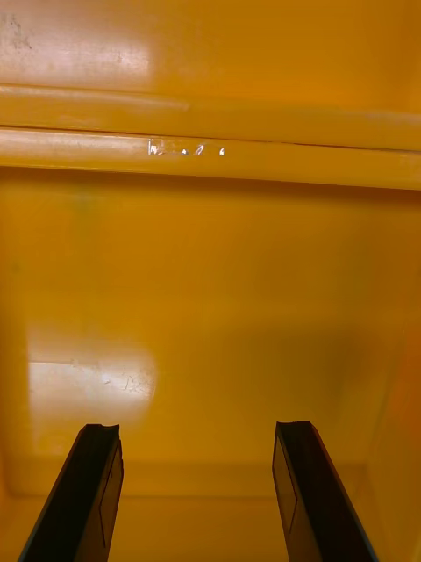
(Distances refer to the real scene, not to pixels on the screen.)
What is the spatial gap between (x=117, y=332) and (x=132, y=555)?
0.17 meters

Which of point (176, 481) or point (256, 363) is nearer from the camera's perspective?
point (256, 363)

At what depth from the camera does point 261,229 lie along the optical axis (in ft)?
0.71

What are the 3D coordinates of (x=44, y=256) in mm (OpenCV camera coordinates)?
(-101, -10, 220)

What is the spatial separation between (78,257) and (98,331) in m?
0.05

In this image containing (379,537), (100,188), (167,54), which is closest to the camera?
(167,54)

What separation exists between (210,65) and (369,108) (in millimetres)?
93

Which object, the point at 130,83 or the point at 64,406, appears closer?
the point at 130,83

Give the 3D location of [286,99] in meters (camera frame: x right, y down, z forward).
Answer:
(0.048, -0.098, 0.193)

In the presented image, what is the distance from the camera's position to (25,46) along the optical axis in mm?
182

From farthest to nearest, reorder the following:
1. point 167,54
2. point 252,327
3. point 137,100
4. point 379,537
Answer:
point 379,537 > point 252,327 > point 167,54 > point 137,100

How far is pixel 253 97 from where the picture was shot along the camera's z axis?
19.3 centimetres

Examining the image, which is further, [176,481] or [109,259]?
[176,481]

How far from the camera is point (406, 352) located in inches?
9.70

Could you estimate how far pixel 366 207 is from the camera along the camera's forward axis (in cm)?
21.4

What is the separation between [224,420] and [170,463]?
61 mm

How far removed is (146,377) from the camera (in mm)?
251

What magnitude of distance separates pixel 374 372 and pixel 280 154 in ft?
0.64

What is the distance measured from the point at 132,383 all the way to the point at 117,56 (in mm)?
209

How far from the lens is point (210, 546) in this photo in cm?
26.3

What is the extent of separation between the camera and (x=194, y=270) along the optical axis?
0.23 meters

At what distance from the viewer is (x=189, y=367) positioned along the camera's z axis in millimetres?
249

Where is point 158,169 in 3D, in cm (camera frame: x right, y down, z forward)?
(-1.8, -4.3, 14.3)
